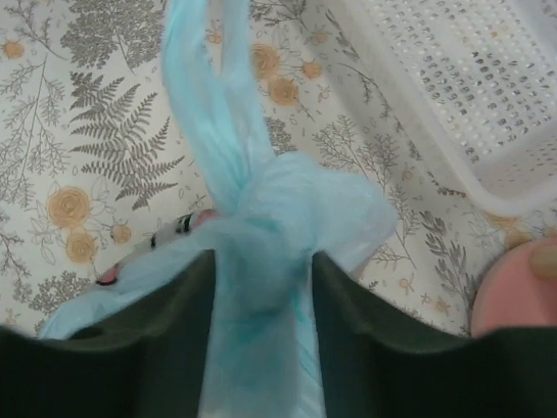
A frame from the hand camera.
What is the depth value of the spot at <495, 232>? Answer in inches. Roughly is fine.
about 16 inches
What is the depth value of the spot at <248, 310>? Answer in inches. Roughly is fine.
about 6 inches
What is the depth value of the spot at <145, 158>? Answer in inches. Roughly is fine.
about 15 inches
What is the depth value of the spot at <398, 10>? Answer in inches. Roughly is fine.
about 17 inches
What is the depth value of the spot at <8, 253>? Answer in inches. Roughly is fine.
about 14 inches
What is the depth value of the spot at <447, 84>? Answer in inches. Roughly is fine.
about 16 inches
